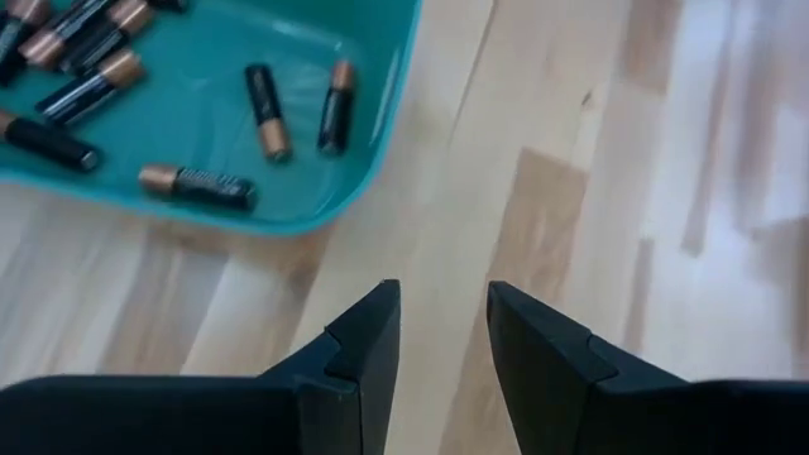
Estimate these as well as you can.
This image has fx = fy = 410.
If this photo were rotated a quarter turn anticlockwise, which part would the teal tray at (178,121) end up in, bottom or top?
bottom

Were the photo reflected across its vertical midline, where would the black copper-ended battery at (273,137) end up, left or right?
right

